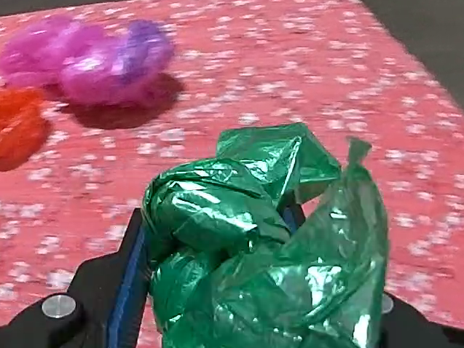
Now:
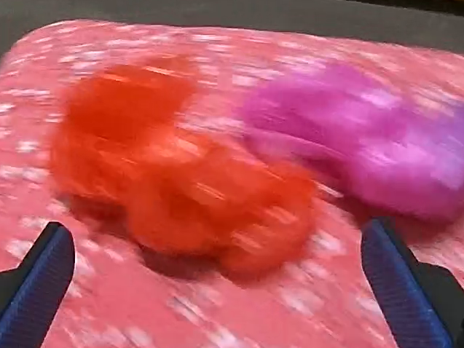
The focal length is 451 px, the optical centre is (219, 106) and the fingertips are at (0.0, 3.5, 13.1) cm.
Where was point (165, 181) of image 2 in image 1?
out of view
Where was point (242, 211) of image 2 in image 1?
out of view
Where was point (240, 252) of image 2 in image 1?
out of view
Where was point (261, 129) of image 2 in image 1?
[11, 73]
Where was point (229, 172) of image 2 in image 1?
out of view
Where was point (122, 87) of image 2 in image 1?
out of view
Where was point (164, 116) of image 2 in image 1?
out of view
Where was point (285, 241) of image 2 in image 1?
[19, 134]
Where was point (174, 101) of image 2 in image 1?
out of view
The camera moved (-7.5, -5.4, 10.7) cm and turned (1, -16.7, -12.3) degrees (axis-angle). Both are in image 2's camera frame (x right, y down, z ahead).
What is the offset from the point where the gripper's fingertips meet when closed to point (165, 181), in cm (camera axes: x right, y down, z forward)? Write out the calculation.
In image 1: out of view, so can't triangulate
Estimated depth ≈ 16.9 cm
Right of the camera = (x - centre x) · depth / focal length = (165 - 219) · 16.9 / 451 = -2.0 cm
Down from the camera = (y - centre y) · depth / focal length = (181 - 106) · 16.9 / 451 = 2.8 cm
From the fingertips = (right, down, depth) - fingertips = (-2.0, 2.8, 16.9) - (0.0, 3.5, 13.1) = (-2.0, -0.7, 3.8) cm
Would the fingertips close on that exact spot? no
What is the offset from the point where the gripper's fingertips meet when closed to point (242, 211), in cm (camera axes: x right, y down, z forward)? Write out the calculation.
In image 1: out of view, so can't triangulate
Estimated depth ≈ 17.6 cm
Right of the camera = (x - centre x) · depth / focal length = (242 - 219) · 17.6 / 451 = 0.9 cm
Down from the camera = (y - centre y) · depth / focal length = (211 - 106) · 17.6 / 451 = 4.1 cm
From the fingertips = (right, down, depth) - fingertips = (0.9, 4.1, 17.6) - (0.0, 3.5, 13.1) = (0.9, 0.6, 4.5) cm
Would the fingertips close on that exact spot? no
